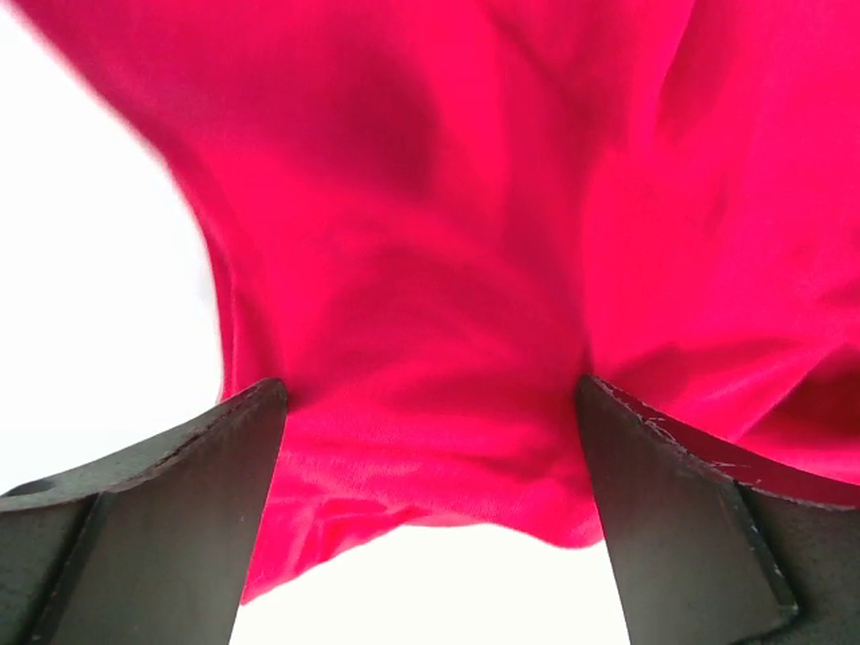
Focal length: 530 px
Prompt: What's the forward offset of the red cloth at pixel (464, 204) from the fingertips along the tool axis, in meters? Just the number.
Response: 0.020

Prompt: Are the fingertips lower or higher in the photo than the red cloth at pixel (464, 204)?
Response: lower

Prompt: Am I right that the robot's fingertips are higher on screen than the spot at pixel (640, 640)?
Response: yes

